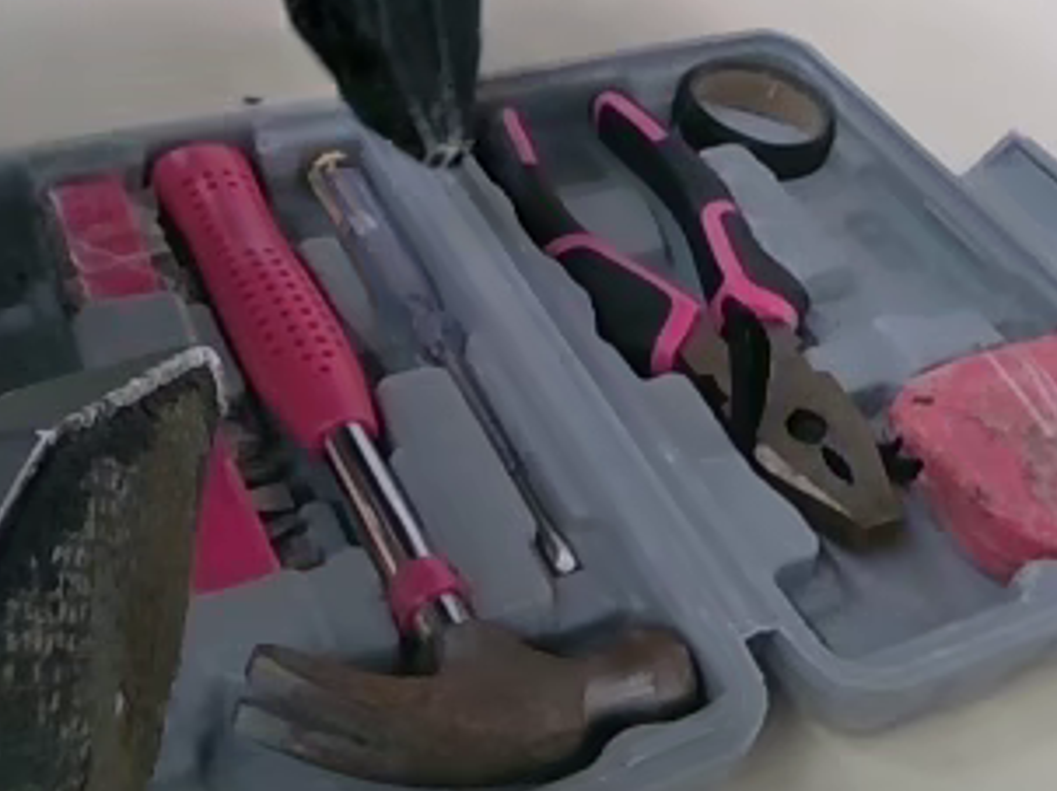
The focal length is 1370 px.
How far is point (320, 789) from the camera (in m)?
0.22
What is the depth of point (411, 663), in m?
0.23
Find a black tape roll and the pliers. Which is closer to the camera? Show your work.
Black tape roll: at (757, 89), depth ≈ 37.6 cm
Pliers: at (789, 414), depth ≈ 28.0 cm
Comparison: 28.0 < 37.6
Answer: pliers
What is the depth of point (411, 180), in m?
0.33
